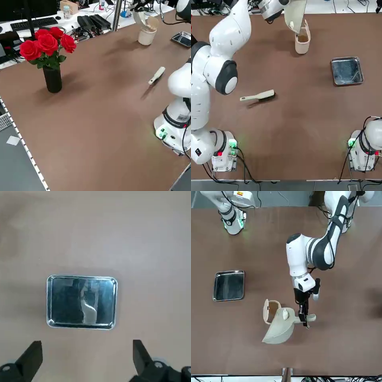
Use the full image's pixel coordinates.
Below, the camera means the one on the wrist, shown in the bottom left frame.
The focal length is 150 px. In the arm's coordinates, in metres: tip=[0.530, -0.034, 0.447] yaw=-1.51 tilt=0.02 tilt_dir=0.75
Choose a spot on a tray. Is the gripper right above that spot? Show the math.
Tray: pixel (82, 302)
Where the gripper would land: (97, 290)
Offset right in the image: about -0.058 m
Offset up in the image: about -0.046 m
Image right, in the arm's axes = (cos(yaw), sin(yaw)) = (cos(-1.51), sin(-1.51)) = (0.061, -0.998)
Image up, in the arm's axes = (-sin(yaw), cos(yaw)) = (0.998, 0.061)
Move = offset right * image right + offset up * image up = -0.058 * (0.061, -0.998) + (-0.046) * (0.998, 0.061) = (-0.049, 0.055) m
Target = tip + move = (0.530, -0.034) + (-0.049, 0.055) = (0.481, 0.021) m
Distance to move = sqrt((-0.049)^2 + 0.055^2) = 0.074 m
Lined up (within 0.02 m)? 0.074 >= 0.02, so no
